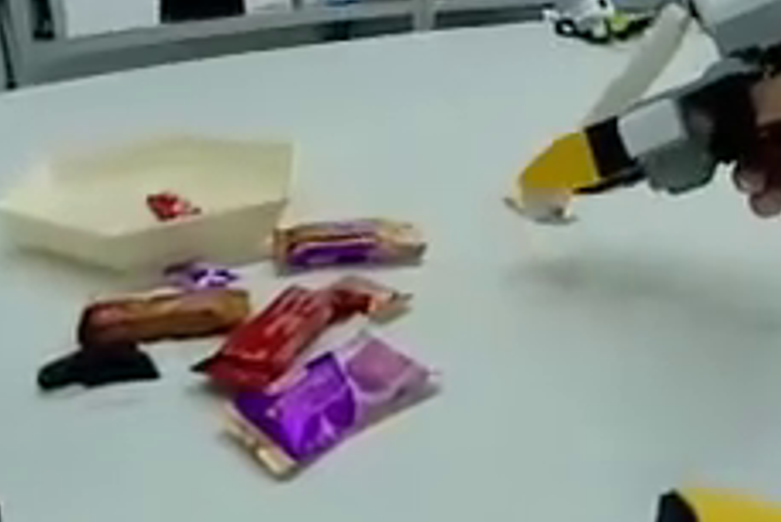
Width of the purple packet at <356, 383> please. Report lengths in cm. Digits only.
3.4
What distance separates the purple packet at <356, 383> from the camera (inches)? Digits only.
10.8
